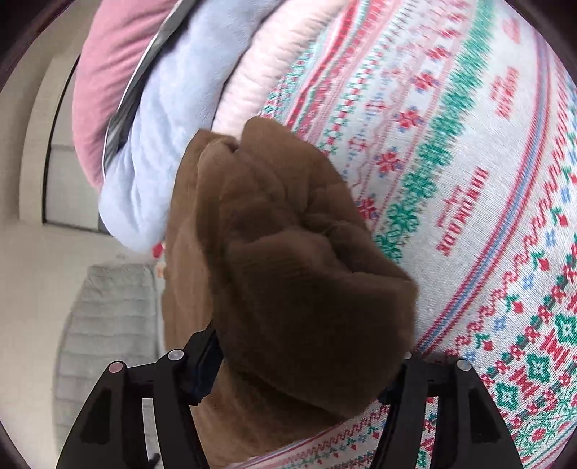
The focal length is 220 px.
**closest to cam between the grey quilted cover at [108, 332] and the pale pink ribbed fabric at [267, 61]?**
the pale pink ribbed fabric

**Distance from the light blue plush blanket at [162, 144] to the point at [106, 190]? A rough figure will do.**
~246 millimeters

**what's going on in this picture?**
a black two-fingered gripper is at a bunched-up brown cloth lying on a colourful patterned fabric, with pink, light blue and grey fabrics off to the side.

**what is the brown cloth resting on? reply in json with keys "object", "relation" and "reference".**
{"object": "brown cloth", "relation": "on", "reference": "patterned fabric"}

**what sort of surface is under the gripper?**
it's a white fabric with red, green and blue woven-looking patterns.

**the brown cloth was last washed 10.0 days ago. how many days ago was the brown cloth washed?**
10.0 days ago

